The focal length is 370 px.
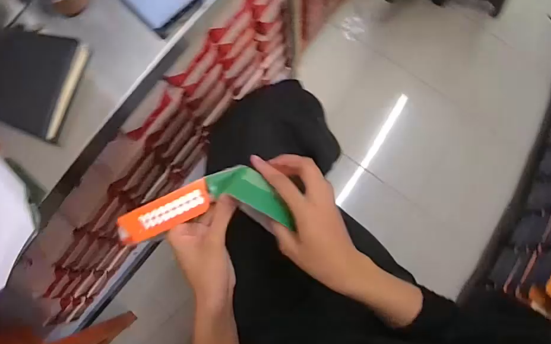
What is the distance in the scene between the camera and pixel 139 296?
45.88 inches

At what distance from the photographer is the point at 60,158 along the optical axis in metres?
0.405

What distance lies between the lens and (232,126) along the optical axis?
0.569 m

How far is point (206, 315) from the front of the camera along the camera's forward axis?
362mm

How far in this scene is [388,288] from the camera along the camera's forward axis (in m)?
0.372

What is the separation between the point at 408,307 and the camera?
1.215ft

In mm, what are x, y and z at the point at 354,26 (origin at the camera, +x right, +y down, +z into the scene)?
(318, -550, 1308)

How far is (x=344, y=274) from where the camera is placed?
35.9cm

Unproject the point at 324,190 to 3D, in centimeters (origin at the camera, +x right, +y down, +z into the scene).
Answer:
(5.2, 2.0, 38.7)

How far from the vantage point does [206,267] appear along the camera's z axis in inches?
14.10

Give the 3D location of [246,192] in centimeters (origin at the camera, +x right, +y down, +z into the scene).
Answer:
(-3.0, 2.2, 38.0)

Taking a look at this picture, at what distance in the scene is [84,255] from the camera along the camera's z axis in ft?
2.563
